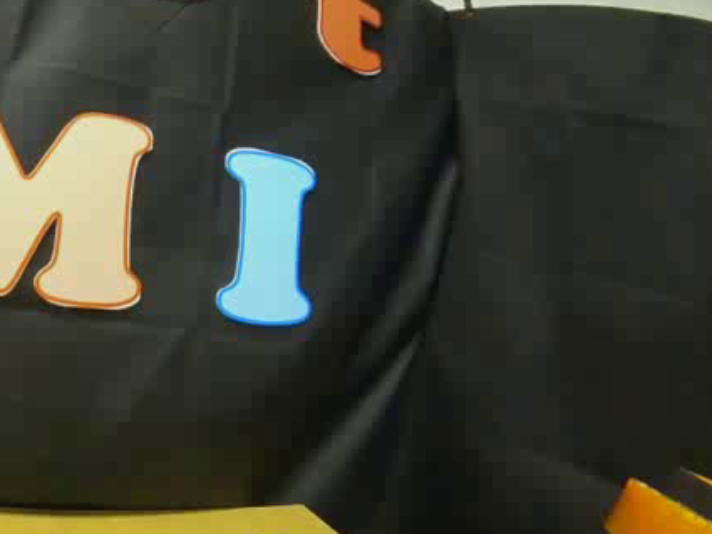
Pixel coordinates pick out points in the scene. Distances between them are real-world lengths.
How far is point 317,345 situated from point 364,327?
97 mm

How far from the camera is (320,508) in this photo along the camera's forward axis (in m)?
0.767

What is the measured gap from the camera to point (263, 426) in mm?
695

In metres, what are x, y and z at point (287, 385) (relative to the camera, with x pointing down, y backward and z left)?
(0.180, -0.709, 0.090)

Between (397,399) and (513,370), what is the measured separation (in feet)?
0.659

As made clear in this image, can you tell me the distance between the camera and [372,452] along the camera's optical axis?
81.2cm

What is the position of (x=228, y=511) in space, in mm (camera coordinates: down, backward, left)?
(393, -680, 158)

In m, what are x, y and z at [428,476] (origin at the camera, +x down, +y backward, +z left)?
(0.343, -0.783, -0.137)

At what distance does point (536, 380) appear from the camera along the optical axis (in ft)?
2.737

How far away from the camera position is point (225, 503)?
679 millimetres

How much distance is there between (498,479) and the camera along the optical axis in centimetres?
77.3

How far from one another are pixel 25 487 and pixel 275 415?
13.77 inches

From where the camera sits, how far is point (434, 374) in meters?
0.838

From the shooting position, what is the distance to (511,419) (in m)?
0.808

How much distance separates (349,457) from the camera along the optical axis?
0.784 metres

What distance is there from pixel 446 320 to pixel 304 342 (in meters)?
0.263
